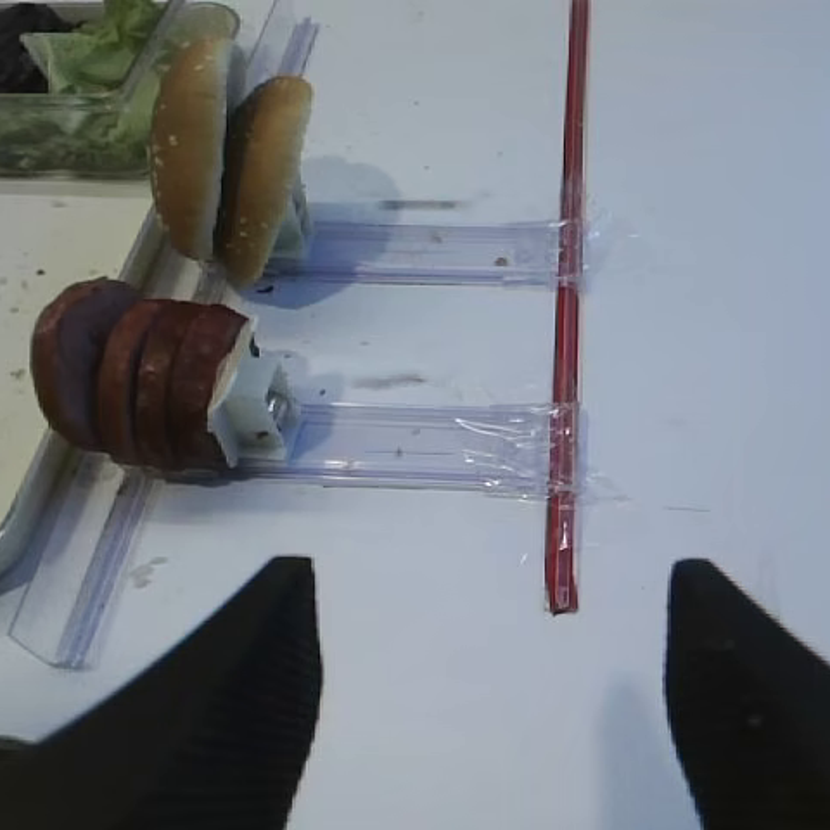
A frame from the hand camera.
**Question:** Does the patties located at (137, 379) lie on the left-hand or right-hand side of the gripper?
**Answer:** Left!

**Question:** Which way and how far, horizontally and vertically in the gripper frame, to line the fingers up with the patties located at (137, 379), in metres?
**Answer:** It's 0.12 metres left and 0.03 metres down in the gripper's frame.

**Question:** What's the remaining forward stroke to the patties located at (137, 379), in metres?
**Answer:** Looks like 0.18 metres.

